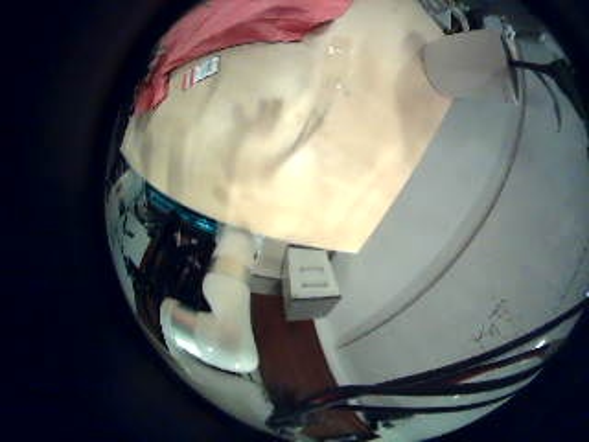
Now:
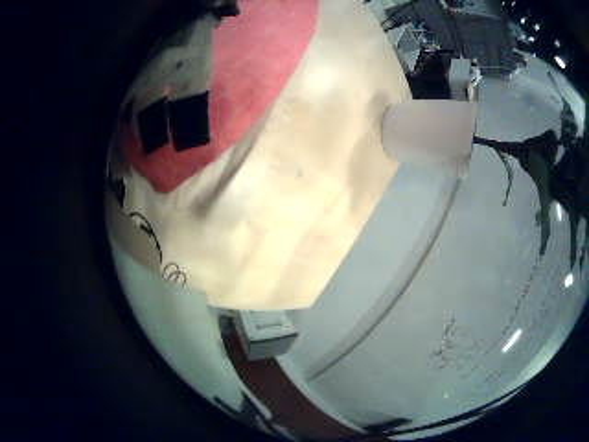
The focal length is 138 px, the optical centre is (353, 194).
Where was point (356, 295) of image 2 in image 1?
[403, 261]
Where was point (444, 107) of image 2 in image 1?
[473, 35]
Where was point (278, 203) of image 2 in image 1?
[328, 118]
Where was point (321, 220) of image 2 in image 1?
[369, 143]
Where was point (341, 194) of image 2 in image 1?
[389, 119]
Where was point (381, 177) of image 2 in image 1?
[432, 112]
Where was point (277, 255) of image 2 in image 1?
[324, 175]
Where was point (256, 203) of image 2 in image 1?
[308, 116]
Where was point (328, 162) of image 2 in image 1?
[373, 85]
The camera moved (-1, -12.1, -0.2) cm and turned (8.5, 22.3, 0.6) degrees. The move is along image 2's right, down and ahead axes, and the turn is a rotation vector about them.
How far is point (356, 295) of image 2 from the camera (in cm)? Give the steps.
Same point in image 1: (403, 261)
Lens distortion: too large to triangulate
Depth ≈ 74.8 cm
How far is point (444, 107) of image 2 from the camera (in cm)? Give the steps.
Same point in image 1: (473, 35)
Lens distortion: too large to triangulate
Depth ≈ 22.0 cm
